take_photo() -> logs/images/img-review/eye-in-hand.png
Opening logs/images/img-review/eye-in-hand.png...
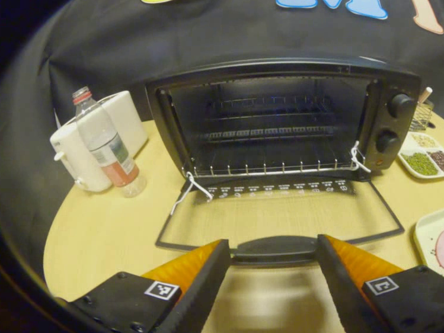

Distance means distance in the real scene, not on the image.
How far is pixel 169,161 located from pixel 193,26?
about 42cm
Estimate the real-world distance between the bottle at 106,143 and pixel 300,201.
about 31cm
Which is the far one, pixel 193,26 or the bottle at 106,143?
pixel 193,26
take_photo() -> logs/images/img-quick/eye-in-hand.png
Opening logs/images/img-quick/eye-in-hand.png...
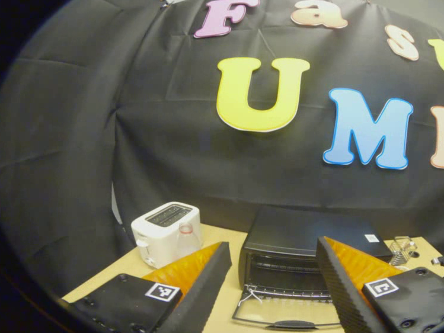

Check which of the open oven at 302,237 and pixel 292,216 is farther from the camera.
pixel 292,216
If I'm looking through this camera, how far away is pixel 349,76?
about 52cm
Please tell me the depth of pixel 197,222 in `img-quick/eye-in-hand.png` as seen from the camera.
about 60cm
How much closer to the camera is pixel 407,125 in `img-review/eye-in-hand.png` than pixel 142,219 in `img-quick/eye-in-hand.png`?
35cm
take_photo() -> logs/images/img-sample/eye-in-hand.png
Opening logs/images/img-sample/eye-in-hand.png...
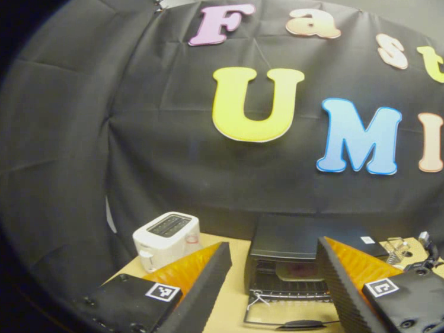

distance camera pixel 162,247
about 43cm
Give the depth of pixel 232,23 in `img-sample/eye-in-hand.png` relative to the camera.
about 68cm
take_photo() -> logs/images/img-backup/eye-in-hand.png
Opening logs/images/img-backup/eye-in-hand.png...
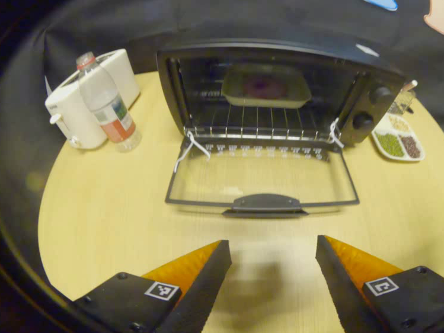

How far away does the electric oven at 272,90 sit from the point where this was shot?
about 31cm
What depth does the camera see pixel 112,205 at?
about 29cm
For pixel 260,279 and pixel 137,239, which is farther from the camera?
pixel 137,239
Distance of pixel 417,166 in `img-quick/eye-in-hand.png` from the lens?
about 44cm
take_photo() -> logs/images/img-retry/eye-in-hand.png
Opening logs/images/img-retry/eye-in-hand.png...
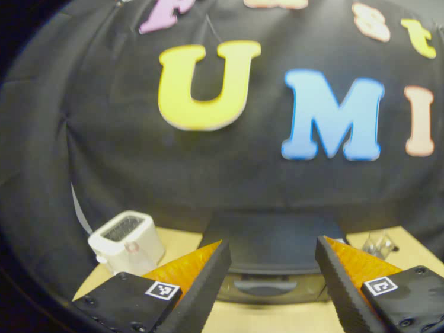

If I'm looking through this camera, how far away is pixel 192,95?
about 62cm
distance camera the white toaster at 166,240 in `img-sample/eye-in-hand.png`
about 46cm
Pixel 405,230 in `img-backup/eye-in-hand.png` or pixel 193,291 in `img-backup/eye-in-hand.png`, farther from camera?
pixel 405,230 in `img-backup/eye-in-hand.png`
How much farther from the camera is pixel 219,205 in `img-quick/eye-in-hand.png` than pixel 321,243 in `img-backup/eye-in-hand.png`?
63cm
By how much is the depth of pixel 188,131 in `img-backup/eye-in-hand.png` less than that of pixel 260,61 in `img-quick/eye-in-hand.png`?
33cm
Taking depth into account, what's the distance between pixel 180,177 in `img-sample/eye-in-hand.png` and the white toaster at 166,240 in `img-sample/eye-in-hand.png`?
about 35cm
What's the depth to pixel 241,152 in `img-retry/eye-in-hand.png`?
about 62cm
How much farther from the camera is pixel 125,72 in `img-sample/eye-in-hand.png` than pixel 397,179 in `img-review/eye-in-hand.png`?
56cm
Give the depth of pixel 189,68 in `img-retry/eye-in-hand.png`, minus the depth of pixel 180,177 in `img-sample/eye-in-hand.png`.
-18cm
